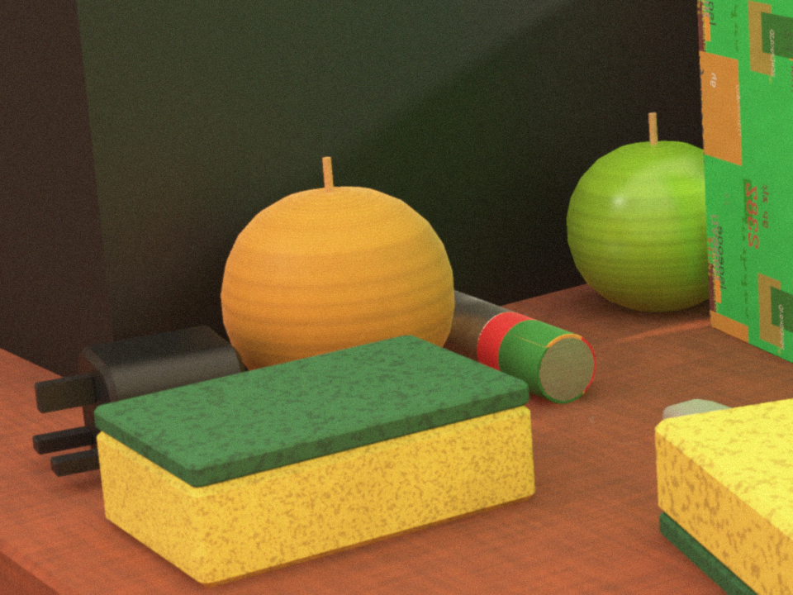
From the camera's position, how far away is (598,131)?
81.4cm

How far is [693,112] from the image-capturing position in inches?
32.95

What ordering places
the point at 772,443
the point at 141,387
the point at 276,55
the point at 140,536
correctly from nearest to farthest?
the point at 772,443 → the point at 140,536 → the point at 141,387 → the point at 276,55

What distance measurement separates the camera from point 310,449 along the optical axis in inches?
22.87

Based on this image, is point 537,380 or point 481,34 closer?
point 537,380

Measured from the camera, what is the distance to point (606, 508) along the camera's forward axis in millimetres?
609

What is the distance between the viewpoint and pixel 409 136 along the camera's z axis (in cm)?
77.1

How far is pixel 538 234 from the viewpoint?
808mm

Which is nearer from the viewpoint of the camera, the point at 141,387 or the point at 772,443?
the point at 772,443

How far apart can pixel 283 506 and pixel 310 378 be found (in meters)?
0.06

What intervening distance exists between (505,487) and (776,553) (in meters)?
0.11

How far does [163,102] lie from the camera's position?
718 mm

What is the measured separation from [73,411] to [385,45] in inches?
6.06

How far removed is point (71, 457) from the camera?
653mm

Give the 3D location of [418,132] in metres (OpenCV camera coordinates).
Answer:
(0.007, -0.054, 0.772)

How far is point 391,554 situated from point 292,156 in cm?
19.4

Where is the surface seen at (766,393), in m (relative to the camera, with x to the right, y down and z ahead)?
(0.108, 0.028, 0.690)
